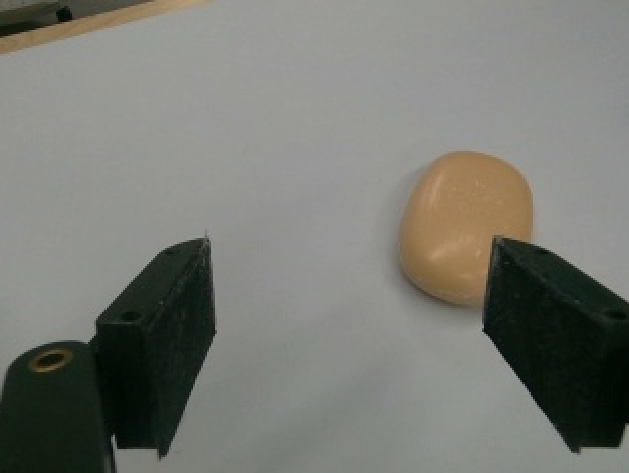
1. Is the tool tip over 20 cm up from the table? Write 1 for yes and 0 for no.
0
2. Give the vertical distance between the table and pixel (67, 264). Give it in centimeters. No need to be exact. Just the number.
0
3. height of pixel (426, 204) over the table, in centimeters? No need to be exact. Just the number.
2
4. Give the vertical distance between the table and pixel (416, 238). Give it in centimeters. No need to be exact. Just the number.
2
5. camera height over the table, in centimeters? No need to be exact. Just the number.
17
